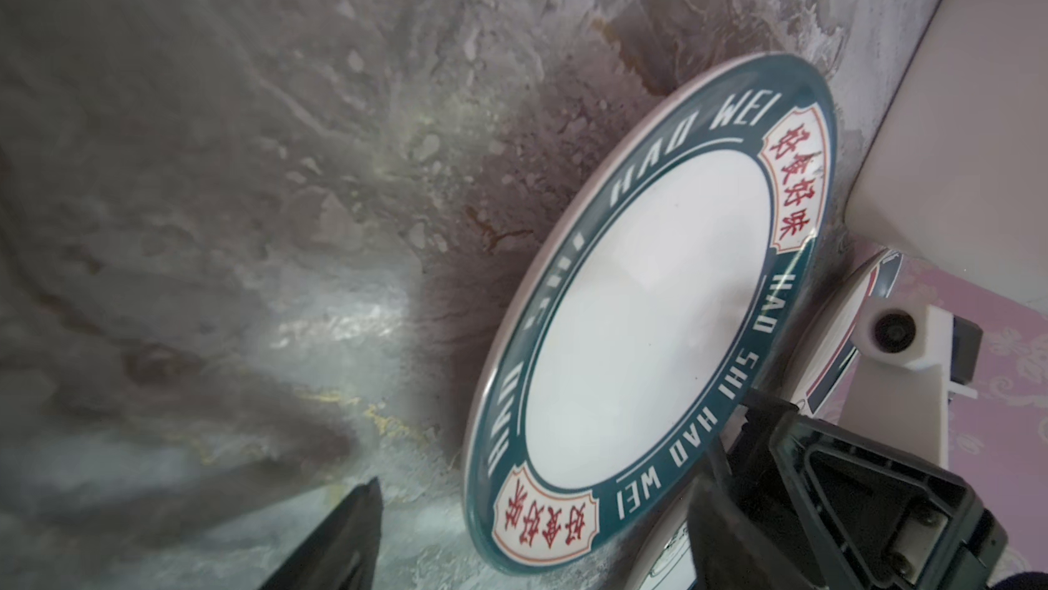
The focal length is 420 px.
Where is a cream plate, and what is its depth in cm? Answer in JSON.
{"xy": [658, 292], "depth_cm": 14.7}
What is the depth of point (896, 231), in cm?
24.1
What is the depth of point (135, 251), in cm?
6.0
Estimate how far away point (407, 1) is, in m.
0.068
